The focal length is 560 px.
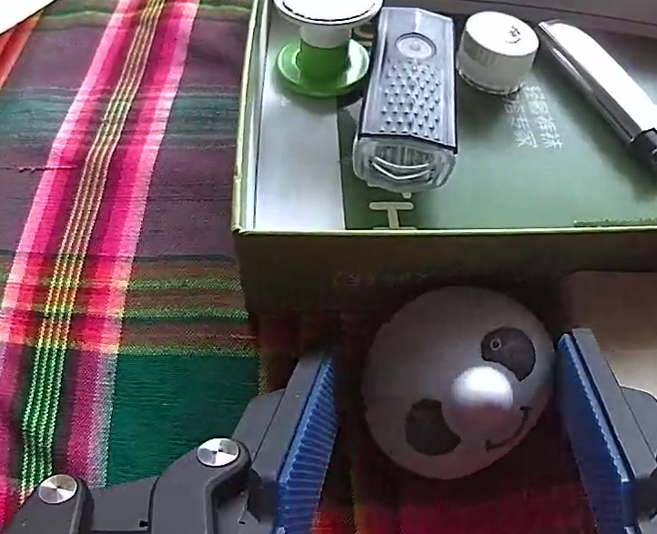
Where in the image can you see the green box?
[540,239]

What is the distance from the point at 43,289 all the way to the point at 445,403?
0.364 feet

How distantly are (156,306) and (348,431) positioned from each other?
0.192 feet

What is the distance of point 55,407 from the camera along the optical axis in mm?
128

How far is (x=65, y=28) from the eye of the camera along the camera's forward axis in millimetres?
200

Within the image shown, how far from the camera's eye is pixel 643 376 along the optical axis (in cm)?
11.7

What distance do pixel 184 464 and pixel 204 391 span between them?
50 millimetres

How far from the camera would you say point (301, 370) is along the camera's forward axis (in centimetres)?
11.0

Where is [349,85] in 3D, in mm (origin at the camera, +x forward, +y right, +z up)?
(178, 6, 59)

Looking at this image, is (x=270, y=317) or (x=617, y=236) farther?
(x=270, y=317)

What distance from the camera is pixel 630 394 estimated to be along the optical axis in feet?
0.290

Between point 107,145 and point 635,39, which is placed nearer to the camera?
point 107,145

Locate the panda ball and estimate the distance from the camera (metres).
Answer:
[460,382], 0.108 metres

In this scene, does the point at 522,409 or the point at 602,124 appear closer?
the point at 522,409

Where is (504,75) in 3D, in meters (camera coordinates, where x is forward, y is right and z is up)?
(0.179, 0.060, 0.066)

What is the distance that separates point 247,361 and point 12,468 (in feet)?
0.229

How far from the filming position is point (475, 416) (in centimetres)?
10.6

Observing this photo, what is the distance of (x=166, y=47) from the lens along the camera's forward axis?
0.635 ft

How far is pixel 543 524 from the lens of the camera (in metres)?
0.117
